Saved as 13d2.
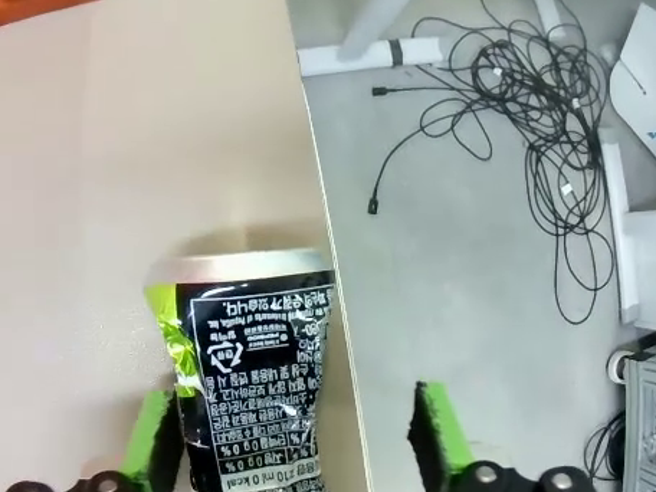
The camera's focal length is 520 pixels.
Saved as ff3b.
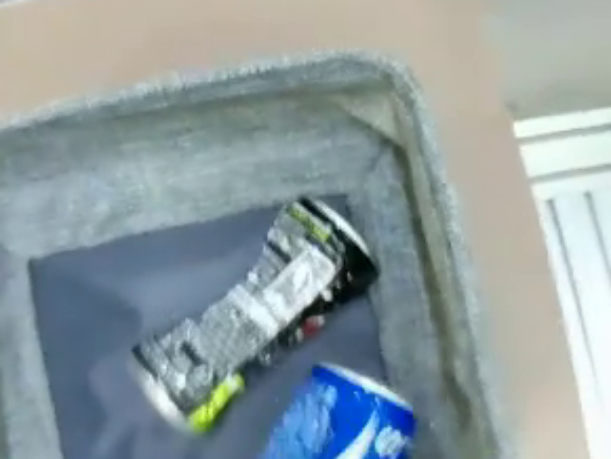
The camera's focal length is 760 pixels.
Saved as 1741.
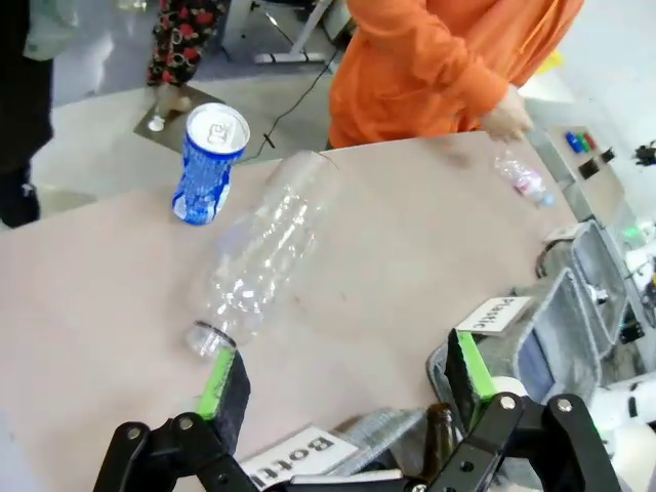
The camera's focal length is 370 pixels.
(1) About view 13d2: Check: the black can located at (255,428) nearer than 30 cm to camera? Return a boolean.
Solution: true
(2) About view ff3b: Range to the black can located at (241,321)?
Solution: around 31.9 cm
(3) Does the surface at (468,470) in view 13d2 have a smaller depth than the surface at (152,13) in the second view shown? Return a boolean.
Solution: true
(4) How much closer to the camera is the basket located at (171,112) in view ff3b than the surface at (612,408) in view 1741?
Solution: 35.2 cm
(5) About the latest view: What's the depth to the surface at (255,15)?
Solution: around 180.0 cm
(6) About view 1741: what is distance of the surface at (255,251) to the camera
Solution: around 31.4 cm
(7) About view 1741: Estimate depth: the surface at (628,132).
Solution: around 226.8 cm
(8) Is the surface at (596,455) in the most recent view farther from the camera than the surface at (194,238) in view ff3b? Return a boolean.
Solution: false
